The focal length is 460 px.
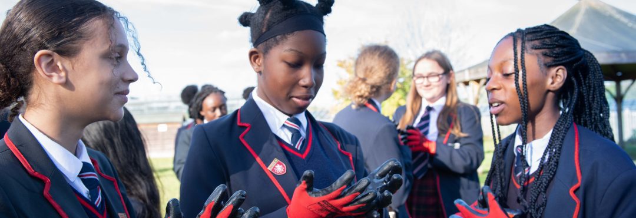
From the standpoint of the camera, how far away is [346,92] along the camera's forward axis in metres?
3.48

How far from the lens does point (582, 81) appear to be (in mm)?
1940

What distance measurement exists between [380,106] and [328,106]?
15.1 m

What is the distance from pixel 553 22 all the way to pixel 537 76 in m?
11.5

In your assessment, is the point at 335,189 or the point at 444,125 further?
the point at 444,125

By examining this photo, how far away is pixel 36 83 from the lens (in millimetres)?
1318

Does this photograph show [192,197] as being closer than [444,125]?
Yes

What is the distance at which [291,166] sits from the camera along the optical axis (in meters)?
1.72

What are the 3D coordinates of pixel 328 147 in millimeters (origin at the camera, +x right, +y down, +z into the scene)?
(45, 157, 1893)

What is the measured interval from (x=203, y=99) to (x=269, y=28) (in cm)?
413

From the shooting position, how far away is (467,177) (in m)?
3.40

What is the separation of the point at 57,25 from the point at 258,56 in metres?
0.74

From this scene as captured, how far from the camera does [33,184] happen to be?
1218mm

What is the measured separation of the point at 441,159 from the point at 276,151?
1.85 m

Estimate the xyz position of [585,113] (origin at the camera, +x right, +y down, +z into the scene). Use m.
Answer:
(1.15, 0.02, 1.97)

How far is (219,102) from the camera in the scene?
5.62 m

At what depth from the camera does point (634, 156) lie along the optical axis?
1177 centimetres

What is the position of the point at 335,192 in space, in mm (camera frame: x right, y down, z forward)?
(55, 253, 1393)

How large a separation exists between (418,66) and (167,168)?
11202 millimetres

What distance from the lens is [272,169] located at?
168cm

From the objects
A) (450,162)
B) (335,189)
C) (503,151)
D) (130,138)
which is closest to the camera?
(335,189)

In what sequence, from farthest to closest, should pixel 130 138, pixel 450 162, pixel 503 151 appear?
pixel 450 162, pixel 130 138, pixel 503 151
